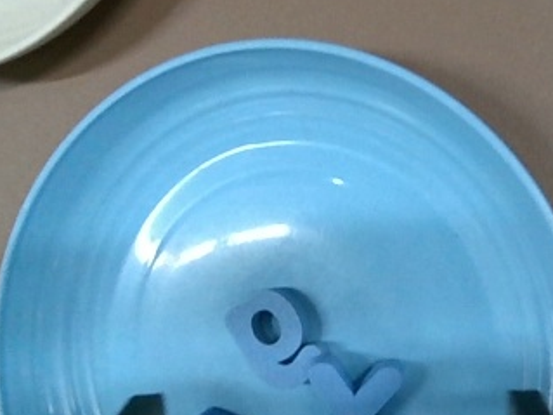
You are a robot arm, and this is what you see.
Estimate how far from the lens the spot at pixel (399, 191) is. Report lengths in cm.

21.1 centimeters

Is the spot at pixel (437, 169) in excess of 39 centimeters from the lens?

no

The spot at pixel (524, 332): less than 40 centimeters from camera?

yes

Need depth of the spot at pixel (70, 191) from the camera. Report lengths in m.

0.240 meters

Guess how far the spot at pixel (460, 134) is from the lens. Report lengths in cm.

18.7 centimeters

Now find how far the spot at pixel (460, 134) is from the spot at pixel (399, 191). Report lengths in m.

0.031 meters

